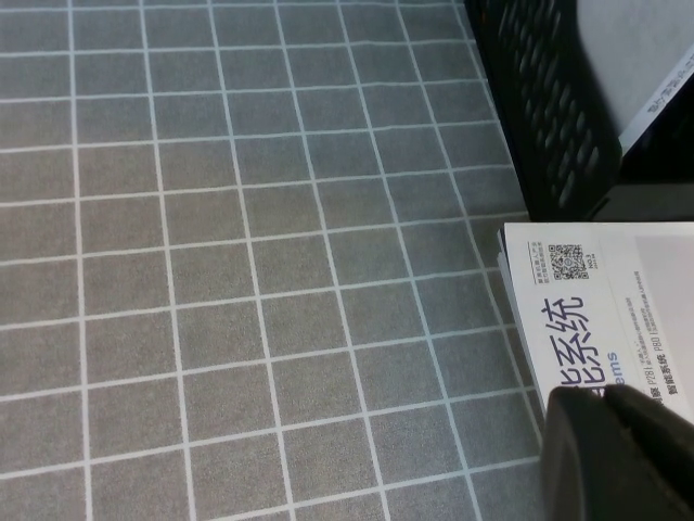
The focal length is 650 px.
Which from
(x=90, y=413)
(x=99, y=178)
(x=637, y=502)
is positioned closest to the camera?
(x=637, y=502)

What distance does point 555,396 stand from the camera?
0.357ft

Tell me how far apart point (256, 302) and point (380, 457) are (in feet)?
0.388

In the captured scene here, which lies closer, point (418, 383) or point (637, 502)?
point (637, 502)

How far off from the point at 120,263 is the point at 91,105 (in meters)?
0.129

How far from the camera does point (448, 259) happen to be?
438 millimetres

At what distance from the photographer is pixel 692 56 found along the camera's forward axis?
0.313 metres

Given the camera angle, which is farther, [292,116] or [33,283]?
[292,116]

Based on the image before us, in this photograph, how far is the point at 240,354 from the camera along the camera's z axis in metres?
0.384

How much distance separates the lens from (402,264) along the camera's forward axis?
43.2 cm

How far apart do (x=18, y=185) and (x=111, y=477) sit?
198 millimetres

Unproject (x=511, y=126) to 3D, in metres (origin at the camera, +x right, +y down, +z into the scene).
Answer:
(0.126, -0.107, 0.492)

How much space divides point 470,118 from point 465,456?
0.851 feet

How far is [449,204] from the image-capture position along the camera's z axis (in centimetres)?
46.2

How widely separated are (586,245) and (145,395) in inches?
10.62

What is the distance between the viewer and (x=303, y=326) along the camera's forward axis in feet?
1.310

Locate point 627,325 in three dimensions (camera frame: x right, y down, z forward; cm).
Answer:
(16.0, 3.2, 37.3)

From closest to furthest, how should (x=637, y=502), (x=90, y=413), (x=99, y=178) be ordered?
(x=637, y=502)
(x=90, y=413)
(x=99, y=178)

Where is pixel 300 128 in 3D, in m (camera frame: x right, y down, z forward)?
(-0.031, -0.102, 0.476)

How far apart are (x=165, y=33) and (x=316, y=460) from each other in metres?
0.340

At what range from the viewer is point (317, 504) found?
1.148 feet

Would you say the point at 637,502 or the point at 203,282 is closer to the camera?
the point at 637,502

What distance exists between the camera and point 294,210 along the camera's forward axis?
0.440m
